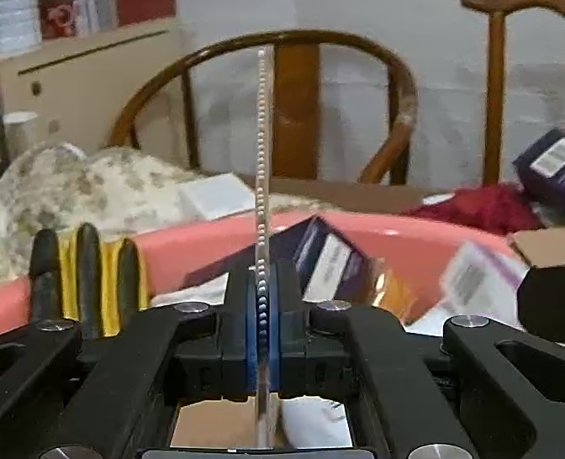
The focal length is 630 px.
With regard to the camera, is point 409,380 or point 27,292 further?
point 27,292

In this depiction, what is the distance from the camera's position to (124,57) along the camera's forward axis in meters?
1.318

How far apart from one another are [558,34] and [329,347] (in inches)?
55.53

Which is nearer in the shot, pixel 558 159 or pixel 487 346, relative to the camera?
pixel 487 346

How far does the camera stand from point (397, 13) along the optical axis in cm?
140.3

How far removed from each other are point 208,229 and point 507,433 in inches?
13.66

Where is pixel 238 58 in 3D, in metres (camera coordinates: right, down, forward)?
(-0.110, -0.429, 1.542)

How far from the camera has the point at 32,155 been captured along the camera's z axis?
0.557m

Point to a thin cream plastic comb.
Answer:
(261, 197)

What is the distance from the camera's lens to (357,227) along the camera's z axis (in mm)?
410

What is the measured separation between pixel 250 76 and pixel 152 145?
32.3cm

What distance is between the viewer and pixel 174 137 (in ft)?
4.892

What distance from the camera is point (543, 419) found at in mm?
69

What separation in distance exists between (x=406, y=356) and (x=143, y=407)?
0.123 ft

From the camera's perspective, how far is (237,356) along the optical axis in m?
0.100

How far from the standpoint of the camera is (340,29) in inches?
58.03

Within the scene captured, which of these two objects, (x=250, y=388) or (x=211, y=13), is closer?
(x=250, y=388)

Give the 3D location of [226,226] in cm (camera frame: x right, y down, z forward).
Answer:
(-3.7, -0.2, 41.5)
